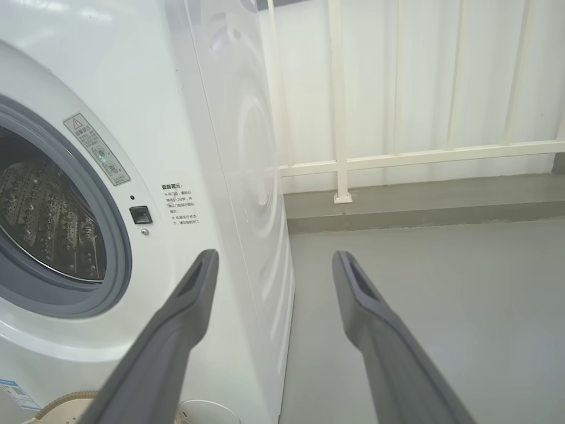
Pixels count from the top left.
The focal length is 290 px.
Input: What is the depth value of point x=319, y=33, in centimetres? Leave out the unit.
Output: 91.6
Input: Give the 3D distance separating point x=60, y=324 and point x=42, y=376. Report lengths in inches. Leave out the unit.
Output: 6.0
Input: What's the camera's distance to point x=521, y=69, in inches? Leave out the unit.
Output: 34.8
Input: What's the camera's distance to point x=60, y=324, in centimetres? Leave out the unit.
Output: 42.4
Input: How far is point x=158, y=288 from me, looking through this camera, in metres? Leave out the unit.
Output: 0.363
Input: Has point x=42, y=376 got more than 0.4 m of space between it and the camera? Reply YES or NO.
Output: YES.
